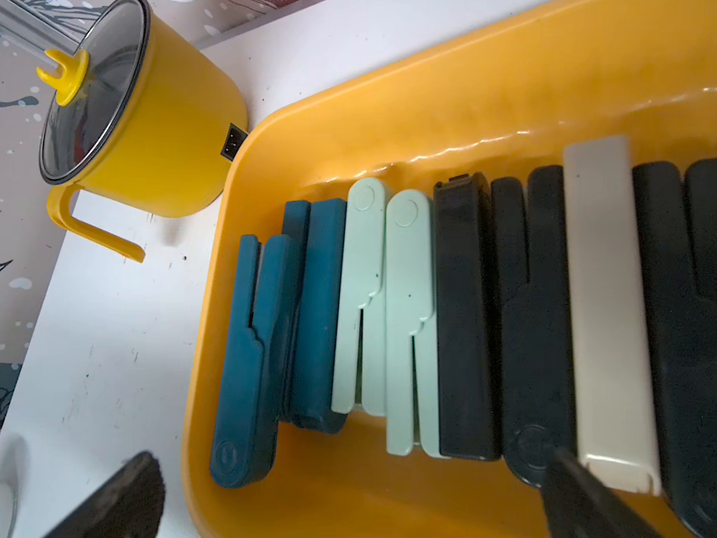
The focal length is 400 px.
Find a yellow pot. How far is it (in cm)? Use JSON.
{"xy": [147, 118], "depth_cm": 31.9}
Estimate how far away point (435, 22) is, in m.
0.31
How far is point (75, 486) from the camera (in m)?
0.42
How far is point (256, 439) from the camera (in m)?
0.23
